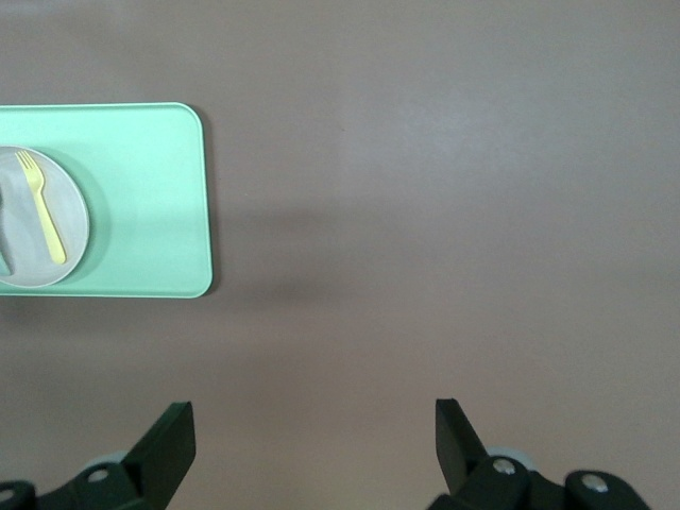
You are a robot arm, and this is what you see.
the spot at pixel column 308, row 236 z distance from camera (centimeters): 56.3
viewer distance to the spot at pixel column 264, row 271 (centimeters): 57.8
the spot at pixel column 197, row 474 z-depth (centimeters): 65.8
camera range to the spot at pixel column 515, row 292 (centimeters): 55.7
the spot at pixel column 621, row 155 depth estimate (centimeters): 51.1
